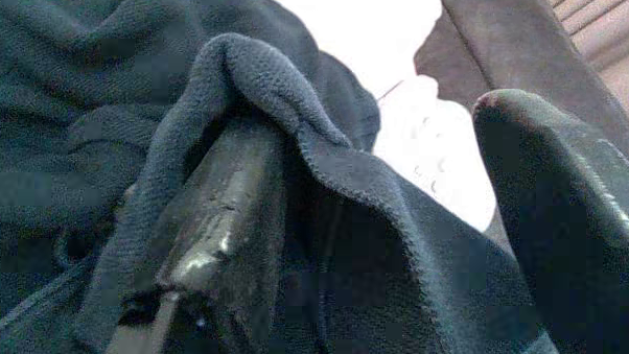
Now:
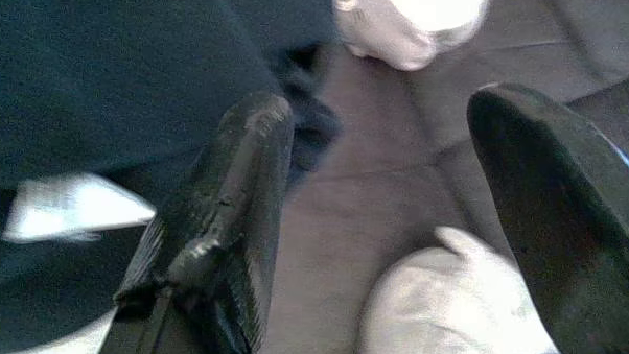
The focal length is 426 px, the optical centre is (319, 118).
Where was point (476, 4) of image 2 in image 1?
[488, 203]
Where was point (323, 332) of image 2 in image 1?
out of view
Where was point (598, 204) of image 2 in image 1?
on the gripper
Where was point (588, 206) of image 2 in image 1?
on the gripper
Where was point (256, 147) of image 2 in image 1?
on the gripper
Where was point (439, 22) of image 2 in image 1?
hidden
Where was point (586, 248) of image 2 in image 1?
on the gripper
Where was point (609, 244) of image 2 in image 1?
on the gripper
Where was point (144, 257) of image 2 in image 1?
on the gripper
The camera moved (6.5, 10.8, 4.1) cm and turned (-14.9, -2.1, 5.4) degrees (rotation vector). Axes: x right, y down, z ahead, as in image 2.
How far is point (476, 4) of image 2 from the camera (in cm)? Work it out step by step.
In image 1: (488, 203)
Lens distortion: small
Corrected for the turn = (488, 203) rotated by (14.9, 2.1, -5.4) degrees = (506, 75)
Parallax in y = 75 − 4 = 71 px
Pixels from centre = 75 − 118 = -43 px
Depth = (focal length × move down − pixels from centre × move ahead) / parallax = (426 × 10.8 − (-43) × 4.1) / 71 = (4600.8 − (-176.3)) / 71 = 4777.1 / 71 = 67.3 cm
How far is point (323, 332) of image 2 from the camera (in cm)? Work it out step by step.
In image 1: out of view, so can't triangulate
Estimated depth ≈ 50.0 cm
